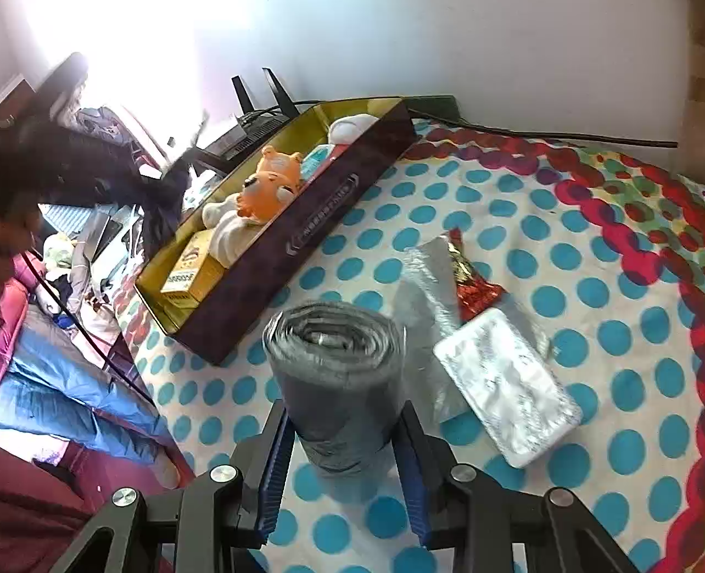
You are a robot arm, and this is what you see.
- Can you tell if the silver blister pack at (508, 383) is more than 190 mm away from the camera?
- no
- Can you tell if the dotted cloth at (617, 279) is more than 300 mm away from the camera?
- no
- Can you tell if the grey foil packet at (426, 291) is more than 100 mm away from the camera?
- yes
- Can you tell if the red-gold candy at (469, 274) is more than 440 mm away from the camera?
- no
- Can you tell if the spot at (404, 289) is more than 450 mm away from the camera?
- no
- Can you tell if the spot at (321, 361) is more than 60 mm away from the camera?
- yes
